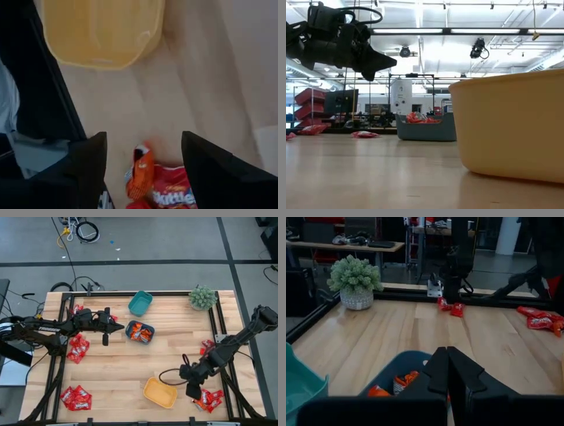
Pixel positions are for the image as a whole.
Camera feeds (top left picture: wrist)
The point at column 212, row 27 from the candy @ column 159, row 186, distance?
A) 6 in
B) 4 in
A
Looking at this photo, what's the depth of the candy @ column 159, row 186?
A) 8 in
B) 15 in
A
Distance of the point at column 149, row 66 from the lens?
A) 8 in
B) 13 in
A
